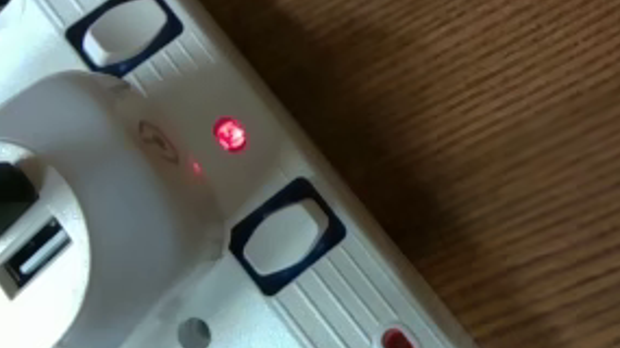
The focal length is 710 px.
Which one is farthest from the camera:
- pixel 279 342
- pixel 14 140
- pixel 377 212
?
pixel 377 212

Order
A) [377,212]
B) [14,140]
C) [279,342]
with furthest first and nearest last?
1. [377,212]
2. [279,342]
3. [14,140]

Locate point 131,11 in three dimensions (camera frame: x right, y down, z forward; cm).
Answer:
(-3.7, -3.4, 14.8)

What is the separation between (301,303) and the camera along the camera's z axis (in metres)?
0.138

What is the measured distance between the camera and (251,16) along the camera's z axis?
0.163 metres

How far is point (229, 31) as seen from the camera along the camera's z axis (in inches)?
6.50

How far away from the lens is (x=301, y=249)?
14.0cm

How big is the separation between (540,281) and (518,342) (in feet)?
0.047

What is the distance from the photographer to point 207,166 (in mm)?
142

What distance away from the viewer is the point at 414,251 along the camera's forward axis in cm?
15.6

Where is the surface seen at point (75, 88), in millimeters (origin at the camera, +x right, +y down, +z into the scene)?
(-39, -14, 119)

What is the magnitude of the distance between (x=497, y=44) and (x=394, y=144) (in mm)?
31

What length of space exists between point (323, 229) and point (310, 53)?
0.043m

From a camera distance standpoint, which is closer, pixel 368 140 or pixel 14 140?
pixel 14 140

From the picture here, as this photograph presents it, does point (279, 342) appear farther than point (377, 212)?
No

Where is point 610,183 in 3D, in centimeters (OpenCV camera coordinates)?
(6.3, 0.2, 14.4)

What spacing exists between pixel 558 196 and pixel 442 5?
4.8 centimetres

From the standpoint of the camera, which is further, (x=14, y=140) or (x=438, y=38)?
(x=438, y=38)

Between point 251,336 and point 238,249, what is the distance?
0.017 metres

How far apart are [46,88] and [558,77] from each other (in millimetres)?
100

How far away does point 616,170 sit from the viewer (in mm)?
144

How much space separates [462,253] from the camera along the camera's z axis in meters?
0.153

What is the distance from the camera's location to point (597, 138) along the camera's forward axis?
0.473ft
